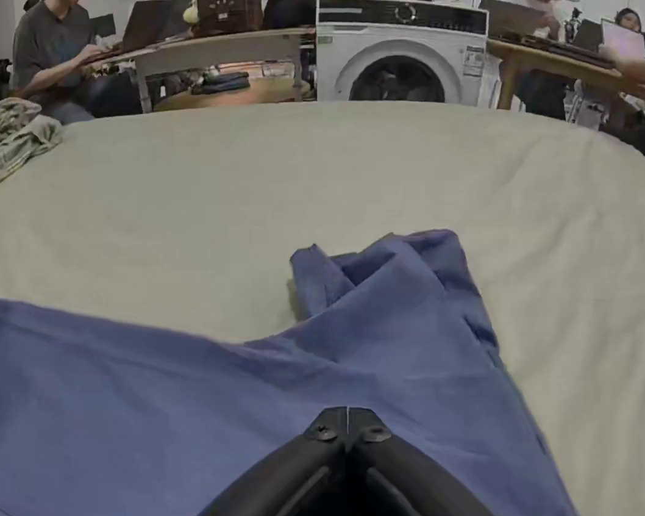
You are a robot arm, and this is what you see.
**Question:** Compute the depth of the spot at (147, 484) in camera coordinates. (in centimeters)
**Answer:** About 15.6 cm.

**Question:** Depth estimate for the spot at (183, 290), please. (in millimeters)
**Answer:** About 283 mm.

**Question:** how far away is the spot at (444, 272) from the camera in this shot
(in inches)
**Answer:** About 10.0 in.

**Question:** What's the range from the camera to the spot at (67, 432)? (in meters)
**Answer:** About 0.173 m.

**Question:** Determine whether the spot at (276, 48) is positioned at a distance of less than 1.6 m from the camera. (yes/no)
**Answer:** Yes.

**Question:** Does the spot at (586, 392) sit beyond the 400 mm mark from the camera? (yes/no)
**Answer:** No.

